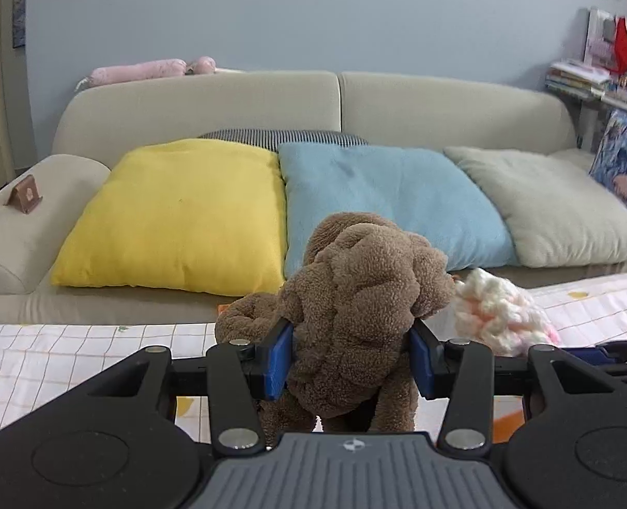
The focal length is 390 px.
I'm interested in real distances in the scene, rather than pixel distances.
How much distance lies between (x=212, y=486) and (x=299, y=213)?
1.981 ft

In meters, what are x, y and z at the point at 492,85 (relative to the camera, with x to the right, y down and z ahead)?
(0.670, -0.642, 1.247)

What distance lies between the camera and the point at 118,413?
0.066 meters

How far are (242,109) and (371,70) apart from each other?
0.499 m

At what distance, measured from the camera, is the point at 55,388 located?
1.373ft

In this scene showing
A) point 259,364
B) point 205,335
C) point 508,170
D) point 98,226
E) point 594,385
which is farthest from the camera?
point 508,170

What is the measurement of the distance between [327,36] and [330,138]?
49.6cm

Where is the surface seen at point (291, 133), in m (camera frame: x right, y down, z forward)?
(-0.063, -0.328, 1.012)

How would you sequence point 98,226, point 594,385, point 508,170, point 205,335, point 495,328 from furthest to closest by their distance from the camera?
1. point 508,170
2. point 98,226
3. point 205,335
4. point 495,328
5. point 594,385

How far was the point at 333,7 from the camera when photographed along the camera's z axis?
114.3cm

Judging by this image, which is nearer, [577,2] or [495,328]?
[495,328]

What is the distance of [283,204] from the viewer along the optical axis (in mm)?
698

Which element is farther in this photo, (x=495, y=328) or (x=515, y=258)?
(x=515, y=258)

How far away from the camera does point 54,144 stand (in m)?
1.060

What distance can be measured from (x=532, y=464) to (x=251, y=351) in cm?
7.7

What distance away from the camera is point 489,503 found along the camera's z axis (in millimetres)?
43

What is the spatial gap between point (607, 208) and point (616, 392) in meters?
0.858

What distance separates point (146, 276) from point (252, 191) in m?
0.243

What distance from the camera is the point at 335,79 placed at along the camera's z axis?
3.809 ft

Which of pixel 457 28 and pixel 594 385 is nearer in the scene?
pixel 594 385

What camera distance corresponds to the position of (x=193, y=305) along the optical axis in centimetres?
58.9

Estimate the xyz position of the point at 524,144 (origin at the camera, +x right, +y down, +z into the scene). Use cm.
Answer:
(78.6, -41.0, 124.8)

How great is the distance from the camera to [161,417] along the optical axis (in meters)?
0.067
